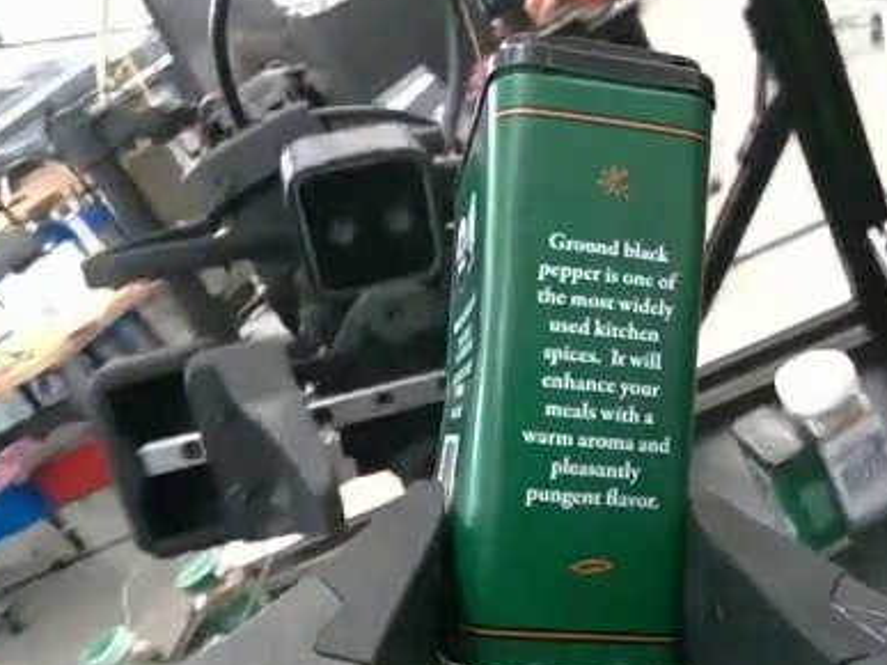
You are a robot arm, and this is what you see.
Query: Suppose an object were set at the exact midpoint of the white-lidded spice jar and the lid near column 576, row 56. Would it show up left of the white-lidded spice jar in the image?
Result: Yes.
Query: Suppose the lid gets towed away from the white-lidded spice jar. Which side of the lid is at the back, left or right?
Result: Right.
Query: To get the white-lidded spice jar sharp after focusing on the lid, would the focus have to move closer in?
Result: No.
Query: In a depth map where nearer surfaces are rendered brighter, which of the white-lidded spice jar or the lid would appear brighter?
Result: The lid.
